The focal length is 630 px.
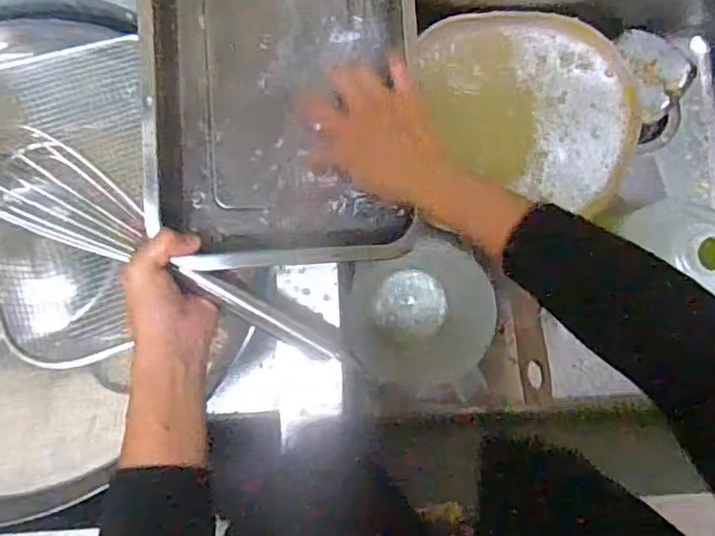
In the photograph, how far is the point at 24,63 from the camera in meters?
0.600

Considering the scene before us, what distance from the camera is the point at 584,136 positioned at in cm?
76.3

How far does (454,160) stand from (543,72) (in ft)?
0.517

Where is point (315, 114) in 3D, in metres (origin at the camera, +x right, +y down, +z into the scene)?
(-0.033, -0.129, 0.517)

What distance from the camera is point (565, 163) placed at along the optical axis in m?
0.765

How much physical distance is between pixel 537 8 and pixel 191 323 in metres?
0.616

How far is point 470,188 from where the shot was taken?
781 mm

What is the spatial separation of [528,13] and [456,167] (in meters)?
0.216

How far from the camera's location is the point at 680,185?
82.7cm

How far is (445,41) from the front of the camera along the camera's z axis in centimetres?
75.9

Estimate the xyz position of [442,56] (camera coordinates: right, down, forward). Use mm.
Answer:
(107, -265, 762)

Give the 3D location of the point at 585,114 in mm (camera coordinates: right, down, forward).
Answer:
(288, -195, 763)

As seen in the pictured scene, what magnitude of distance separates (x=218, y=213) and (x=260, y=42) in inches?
5.82

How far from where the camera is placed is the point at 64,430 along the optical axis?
59.3 cm

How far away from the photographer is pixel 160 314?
0.443 metres

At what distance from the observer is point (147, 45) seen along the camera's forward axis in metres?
0.453

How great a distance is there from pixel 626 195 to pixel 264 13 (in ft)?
1.858
